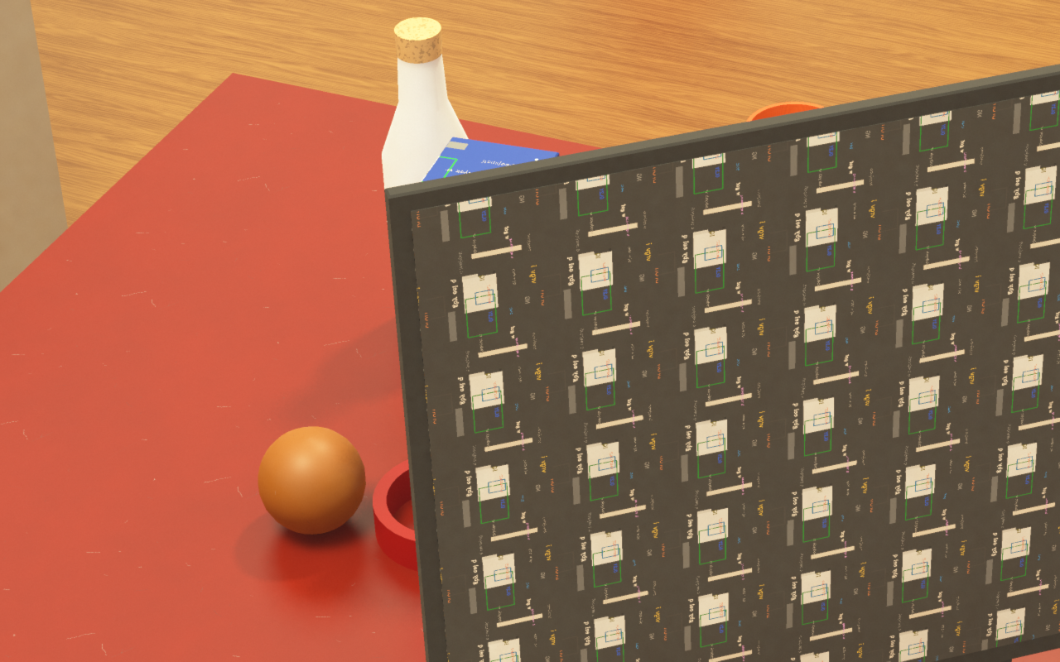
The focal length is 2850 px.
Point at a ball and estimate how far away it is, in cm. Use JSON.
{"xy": [311, 480], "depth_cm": 173.3}
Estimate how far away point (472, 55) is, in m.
4.041
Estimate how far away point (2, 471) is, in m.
1.843
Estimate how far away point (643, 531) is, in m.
1.343
